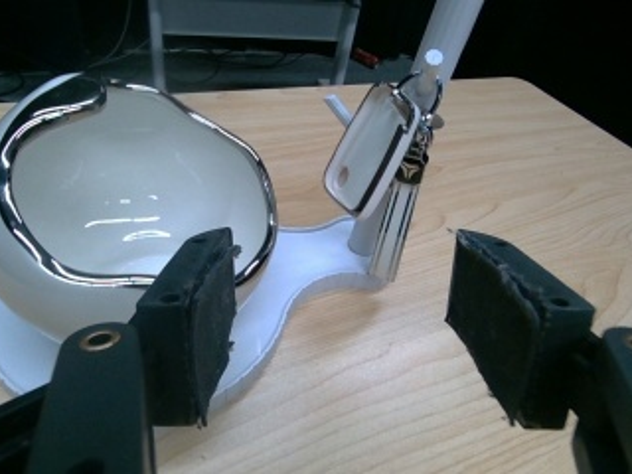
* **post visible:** True
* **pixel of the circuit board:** No circuit board in view
